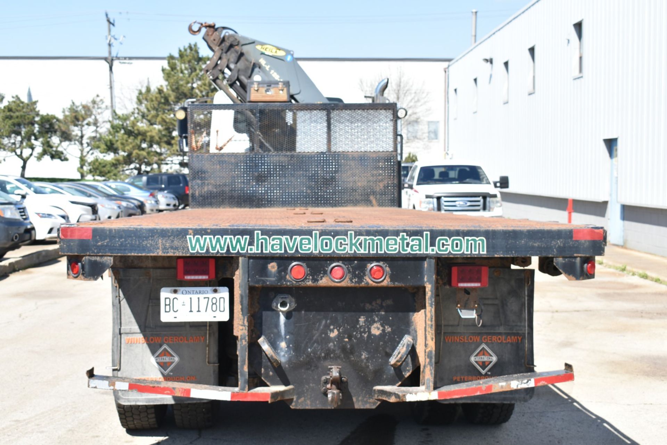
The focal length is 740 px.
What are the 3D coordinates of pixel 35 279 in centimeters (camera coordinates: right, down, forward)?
(-567, 109, 1402)

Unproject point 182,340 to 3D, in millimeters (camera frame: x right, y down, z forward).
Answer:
(-962, 755, 4715)

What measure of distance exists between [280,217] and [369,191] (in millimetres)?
2554

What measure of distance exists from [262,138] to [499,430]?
12.6 ft

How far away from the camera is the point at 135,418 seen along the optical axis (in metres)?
5.46

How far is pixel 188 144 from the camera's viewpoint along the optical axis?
7918 millimetres

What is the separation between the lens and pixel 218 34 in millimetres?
10555

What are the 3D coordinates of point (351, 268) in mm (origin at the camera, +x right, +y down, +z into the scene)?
(101, 266, 4250)

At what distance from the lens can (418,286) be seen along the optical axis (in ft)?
14.2

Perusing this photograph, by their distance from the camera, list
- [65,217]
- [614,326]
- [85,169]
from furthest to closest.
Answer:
[85,169]
[65,217]
[614,326]

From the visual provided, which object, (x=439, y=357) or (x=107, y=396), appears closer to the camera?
(x=439, y=357)

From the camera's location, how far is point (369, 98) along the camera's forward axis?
33.1 feet

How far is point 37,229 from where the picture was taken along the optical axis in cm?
1794

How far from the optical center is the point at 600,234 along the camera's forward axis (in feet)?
14.2

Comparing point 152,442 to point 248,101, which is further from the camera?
point 248,101

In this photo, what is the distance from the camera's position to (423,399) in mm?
4289

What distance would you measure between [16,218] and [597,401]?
39.5ft

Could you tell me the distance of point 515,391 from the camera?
4.83 m

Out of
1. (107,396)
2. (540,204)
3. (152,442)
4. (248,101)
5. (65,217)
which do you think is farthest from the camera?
(540,204)

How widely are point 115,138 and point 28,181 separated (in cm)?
2395

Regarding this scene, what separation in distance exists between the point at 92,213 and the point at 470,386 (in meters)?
17.2

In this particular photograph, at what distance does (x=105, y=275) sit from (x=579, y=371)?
1083 centimetres

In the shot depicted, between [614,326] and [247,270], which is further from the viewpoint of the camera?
[614,326]
